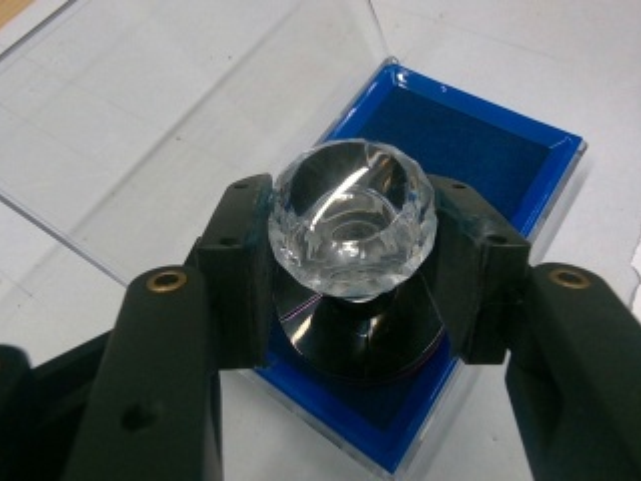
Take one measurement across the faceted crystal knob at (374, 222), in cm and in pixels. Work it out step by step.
Actual size ≈ 3.5 cm
Edge pixels: (273, 205), (433, 233)
Size in pixels = √((433 − 273)² + (233 − 205)²) = 162 px
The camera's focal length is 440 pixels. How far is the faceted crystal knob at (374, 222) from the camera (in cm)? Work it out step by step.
Depth = focal length × actual size / size in pixels = 440 × 3.5 / 162 = 9.5 cm
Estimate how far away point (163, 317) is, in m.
0.068
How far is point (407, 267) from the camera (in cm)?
9.4
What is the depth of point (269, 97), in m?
0.206
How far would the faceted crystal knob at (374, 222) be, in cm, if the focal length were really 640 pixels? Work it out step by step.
Depth = focal length × actual size / size in pixels = 640 × 3.5 / 162 = 13.8 cm
